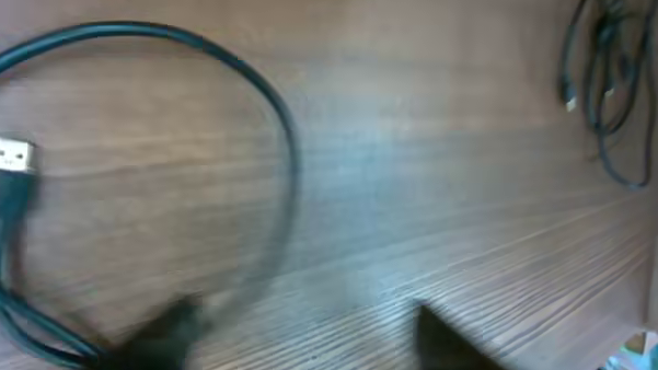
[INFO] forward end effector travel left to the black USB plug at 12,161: 6.8 cm
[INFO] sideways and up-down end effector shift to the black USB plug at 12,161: 12.5 cm left; 1.7 cm up
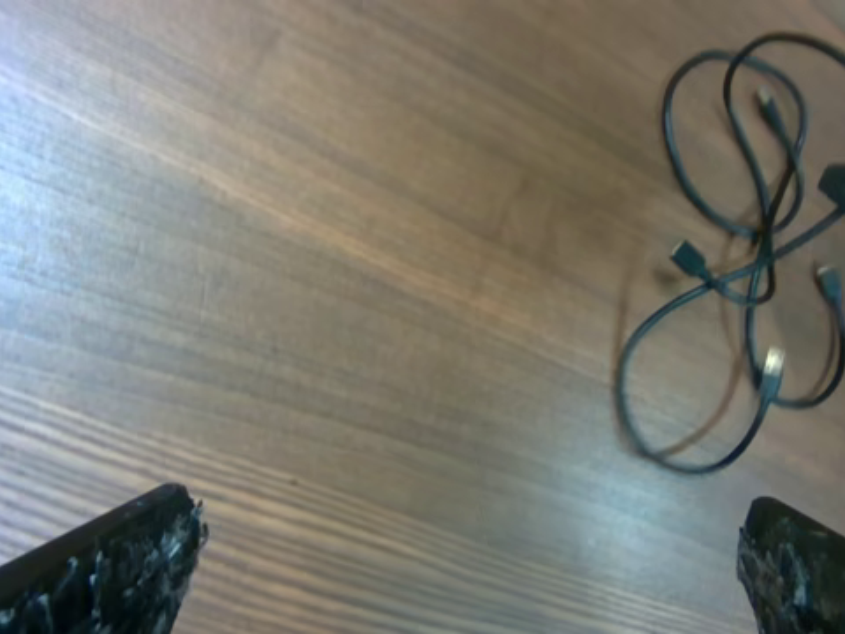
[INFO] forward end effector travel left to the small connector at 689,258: 32.6 cm
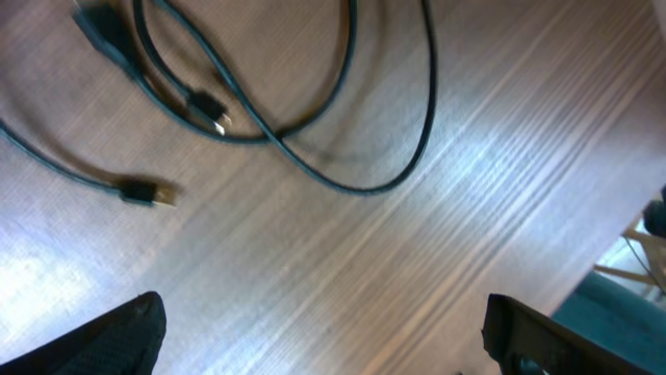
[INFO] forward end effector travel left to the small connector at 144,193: 12.6 cm
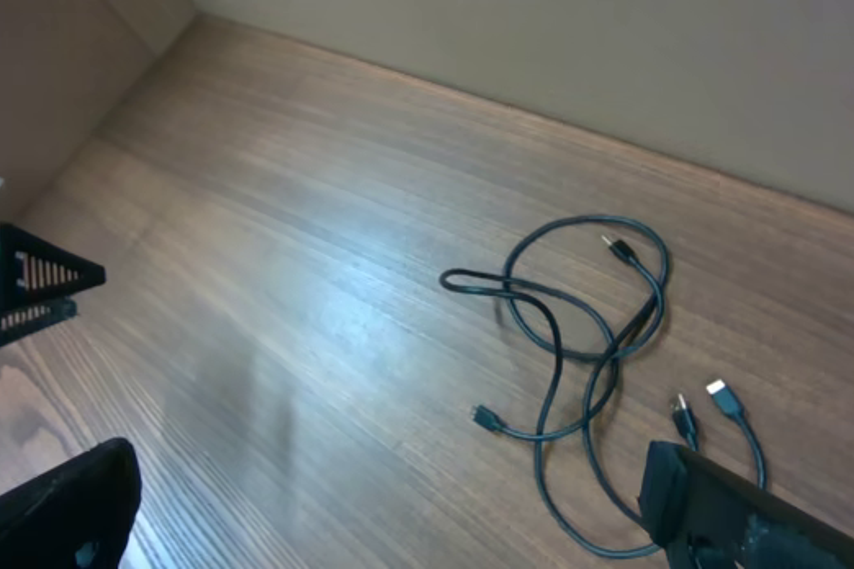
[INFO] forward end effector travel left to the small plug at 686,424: 26.1 cm
